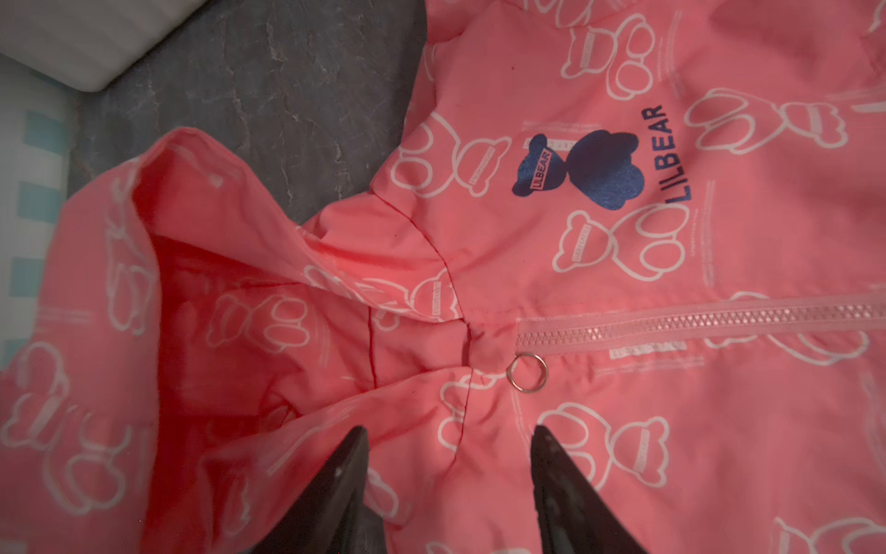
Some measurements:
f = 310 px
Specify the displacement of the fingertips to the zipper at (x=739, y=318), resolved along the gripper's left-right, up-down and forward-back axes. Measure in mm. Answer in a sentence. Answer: The hand-frame displacement from the fingertips to the zipper is 143 mm right, 1 mm up and 61 mm forward.
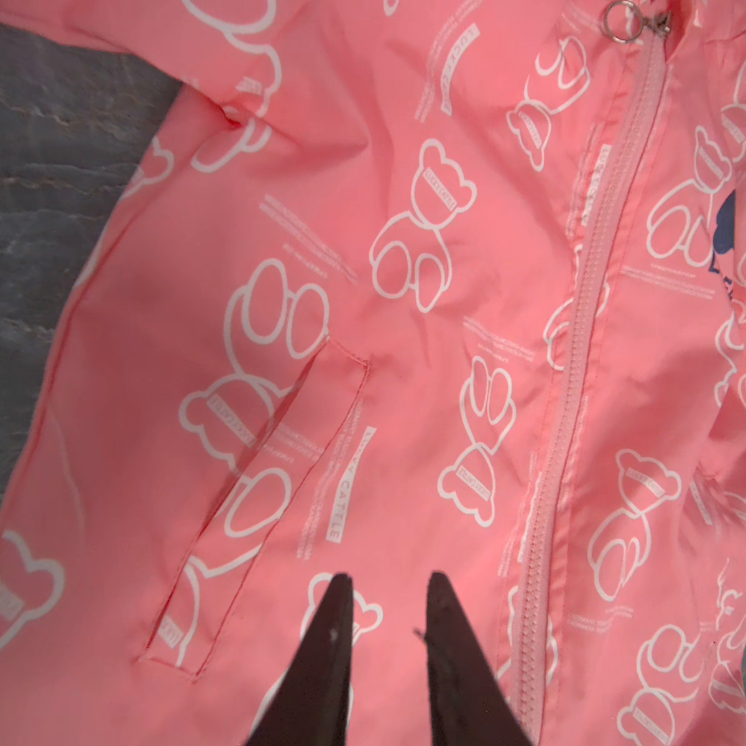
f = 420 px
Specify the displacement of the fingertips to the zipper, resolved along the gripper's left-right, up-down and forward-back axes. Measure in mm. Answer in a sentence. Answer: The hand-frame displacement from the fingertips to the zipper is 66 mm right, 124 mm down and 43 mm forward.
